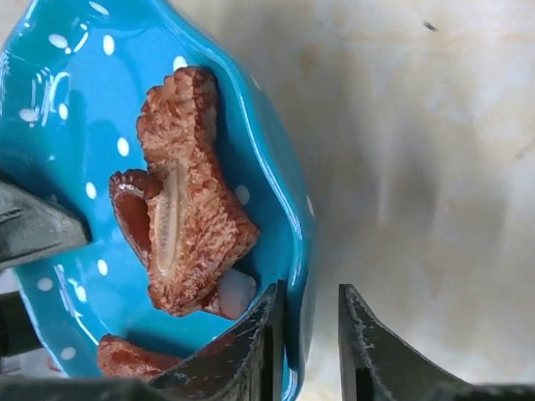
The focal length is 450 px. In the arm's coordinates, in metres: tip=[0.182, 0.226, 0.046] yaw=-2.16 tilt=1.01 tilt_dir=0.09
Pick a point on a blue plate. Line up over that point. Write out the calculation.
Blue plate: pixel (101, 39)
Spot straight below the gripper: (383, 272)
Error right in the image ≈ -0.100 m
Error up in the image ≈ 0.093 m
Image right, in the arm's axes = (cos(yaw), sin(yaw)) = (cos(-2.16), sin(-2.16)) = (-0.556, -0.831)
Image up, in the arm's axes = (-sin(yaw), cos(yaw)) = (0.831, -0.556)
Move = error right × image right + error up × image up = -0.100 × (-0.556, -0.831) + 0.093 × (0.831, -0.556) = (0.133, 0.031) m
Target = tip + move = (0.182, 0.226) + (0.133, 0.031) = (0.315, 0.257) m
Length of the move = √(0.133² + 0.031²) = 0.137 m
Lined up before moving (within 0.02 m)? 0.137 ≥ 0.02, so no
